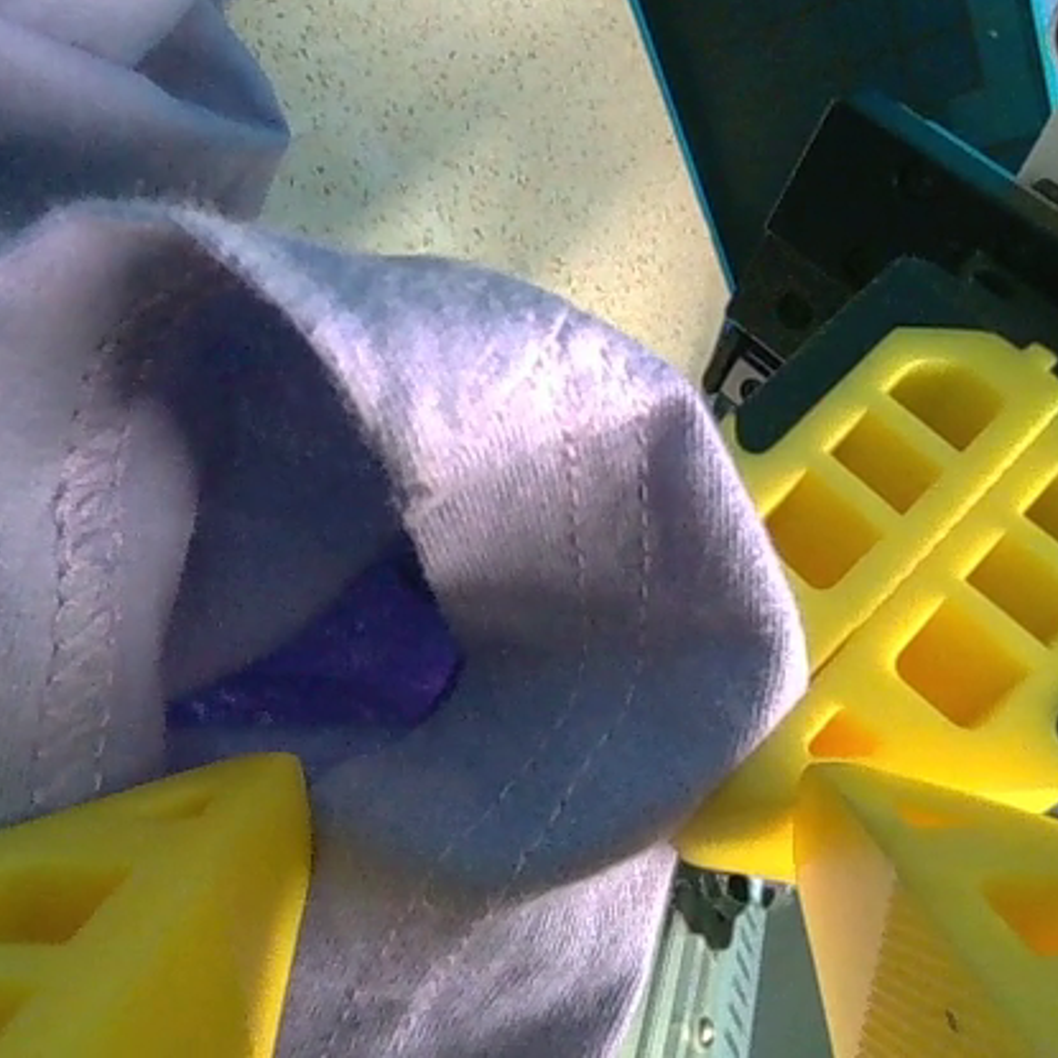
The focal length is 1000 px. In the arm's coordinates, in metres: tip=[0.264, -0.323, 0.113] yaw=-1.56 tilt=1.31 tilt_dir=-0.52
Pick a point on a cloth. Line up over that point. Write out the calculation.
Cloth: pixel (536, 610)
Spot straight below the gripper: (553, 809)
Offset right in the picture ≈ -0.014 m
Offset up in the picture ≈ 0.014 m
Picture right, in the arm's axes = (cos(yaw), sin(yaw)) = (cos(-1.56), sin(-1.56)) = (0.011, -1.000)
Picture up, in the arm's axes = (-sin(yaw), cos(yaw)) = (1.000, 0.011)
Move = offset right × picture right + offset up × picture up = -0.014 × (0.011, -1.000) + 0.014 × (1.000, 0.011) = (0.014, 0.014) m
Goal = tip + move = (0.264, -0.323) + (0.014, 0.014) = (0.278, -0.309) m
Length of the move = √(0.014² + 0.014²) = 0.01980 m
Lined up already (within 0.02 m)? 0.01980 < 0.02, so yes
